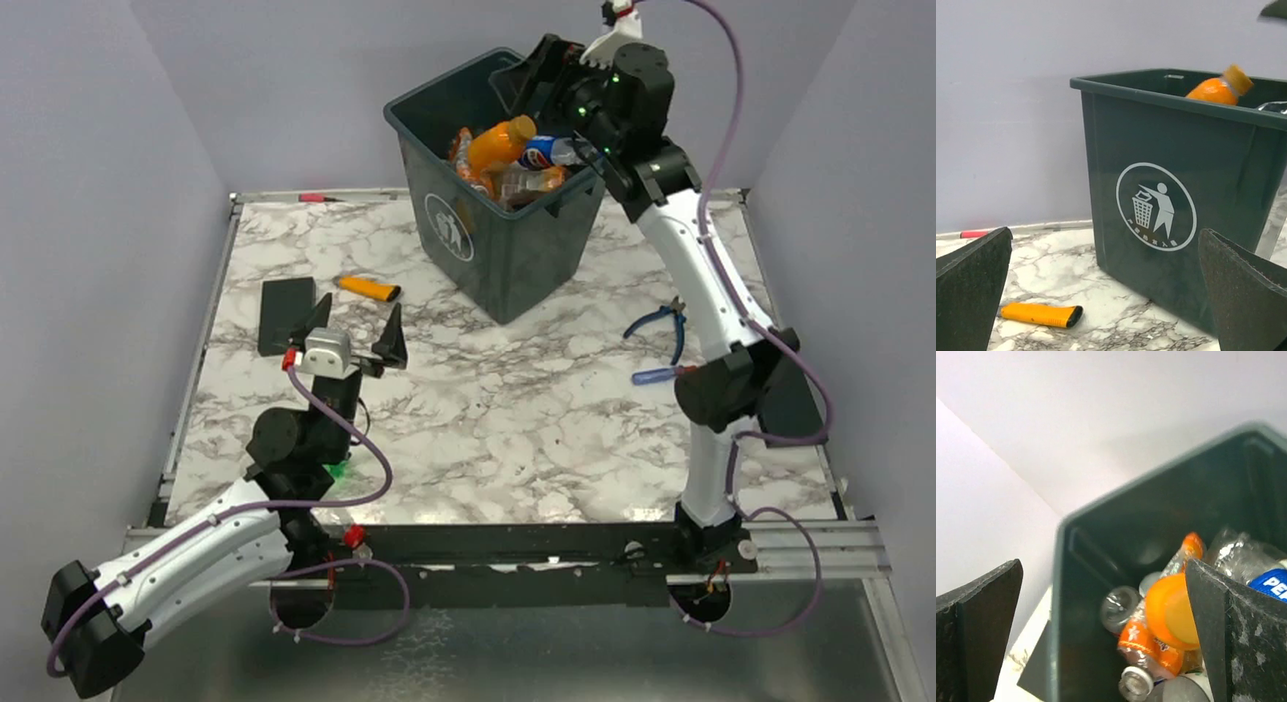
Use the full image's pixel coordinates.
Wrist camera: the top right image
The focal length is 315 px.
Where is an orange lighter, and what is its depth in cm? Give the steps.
Position in the image: (1040, 313)
Edges: (1039, 324), (1041, 304)
Size in pixels = √((1041 - 1039)² + (324 - 304)²) = 20 px
True size ≈ 3.1 cm
Depth = focal length × true size / size in pixels = 315 × 3.1 / 20 = 48.8 cm
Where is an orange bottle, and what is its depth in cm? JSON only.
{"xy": [1216, 86], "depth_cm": 39.8}
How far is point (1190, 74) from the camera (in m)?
0.587
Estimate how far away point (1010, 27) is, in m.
0.555
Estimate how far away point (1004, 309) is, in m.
0.490
